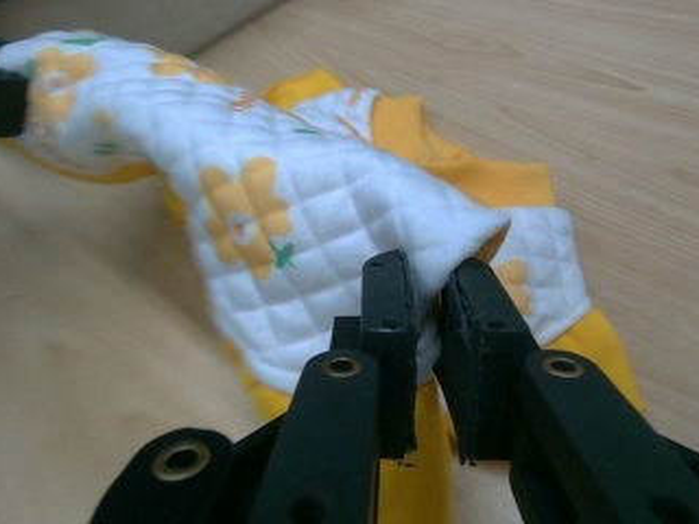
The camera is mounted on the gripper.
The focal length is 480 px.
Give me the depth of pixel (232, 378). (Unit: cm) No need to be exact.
~18 cm.

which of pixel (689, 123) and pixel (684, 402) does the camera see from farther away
Pixel (689, 123).

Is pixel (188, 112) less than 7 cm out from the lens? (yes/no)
No.

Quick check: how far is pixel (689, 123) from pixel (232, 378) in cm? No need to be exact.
~24 cm.

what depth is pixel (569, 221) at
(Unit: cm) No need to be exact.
~17 cm.

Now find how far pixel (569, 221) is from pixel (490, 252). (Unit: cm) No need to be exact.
~8 cm.

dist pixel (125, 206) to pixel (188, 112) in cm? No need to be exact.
~15 cm.

